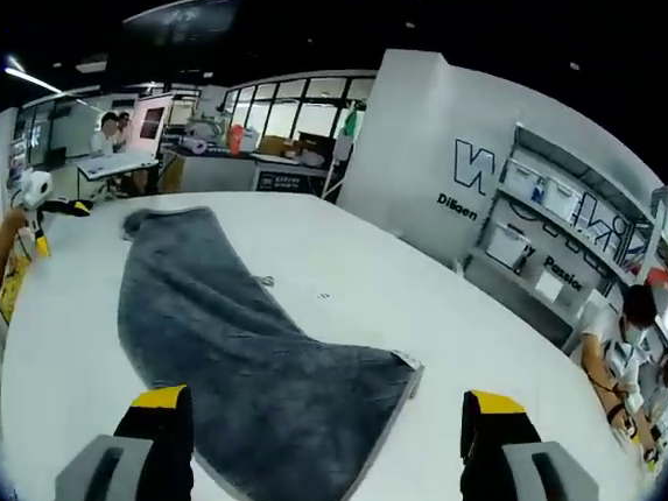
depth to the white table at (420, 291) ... 23 in
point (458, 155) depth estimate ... 89 in
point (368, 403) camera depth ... 9 in
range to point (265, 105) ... 185 in
